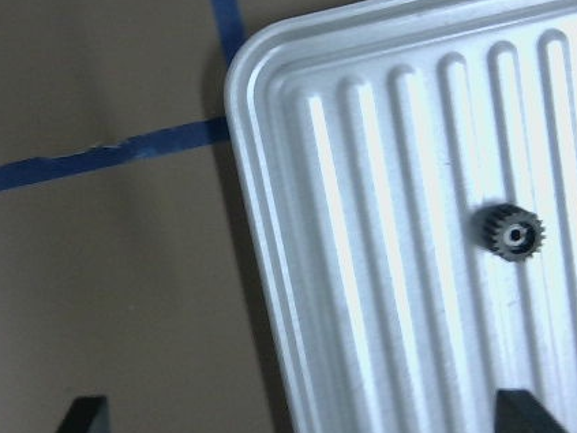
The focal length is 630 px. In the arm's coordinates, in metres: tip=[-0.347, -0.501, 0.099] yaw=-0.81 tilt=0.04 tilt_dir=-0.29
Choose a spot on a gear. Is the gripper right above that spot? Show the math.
Gear: at (513, 232)
Spot straight below the gripper: (274, 301)
Gap right in the image ≈ 0.098 m
Gap up in the image ≈ 0.024 m
Image right, in the arm's axes = (cos(yaw), sin(yaw)) = (cos(-0.81), sin(-0.81)) = (0.689, -0.724)
Image up, in the arm's axes = (-sin(yaw), cos(yaw)) = (0.724, 0.689)
Move = gap right · image right + gap up · image up = 0.098 · (0.689, -0.724) + 0.024 · (0.724, 0.689) = (0.085, -0.054) m
Target = tip + move = (-0.347, -0.501) + (0.085, -0.054) = (-0.262, -0.555) m
Distance to move = √(0.085² + (-0.054)²) = 0.101 m
Lined up (within 0.02 m)? 0.101 ≥ 0.02, so no
